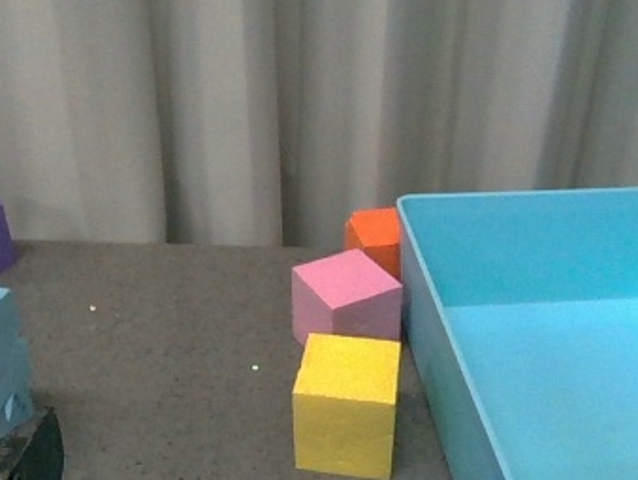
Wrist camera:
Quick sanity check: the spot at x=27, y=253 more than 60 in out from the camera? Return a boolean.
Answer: false
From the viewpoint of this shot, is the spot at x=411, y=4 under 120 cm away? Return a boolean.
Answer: true
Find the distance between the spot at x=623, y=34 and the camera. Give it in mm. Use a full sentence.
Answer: The camera sees the spot at x=623, y=34 at a depth of 666 mm.
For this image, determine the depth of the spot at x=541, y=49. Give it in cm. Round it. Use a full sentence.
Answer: Measured from the camera, the spot at x=541, y=49 is 63 cm away.
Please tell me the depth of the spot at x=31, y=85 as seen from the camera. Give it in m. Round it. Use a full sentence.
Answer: The distance from the camera to the spot at x=31, y=85 is 0.65 m.
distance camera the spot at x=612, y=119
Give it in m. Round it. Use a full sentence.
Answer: From where the picture was taken, the spot at x=612, y=119 is about 0.70 m away.
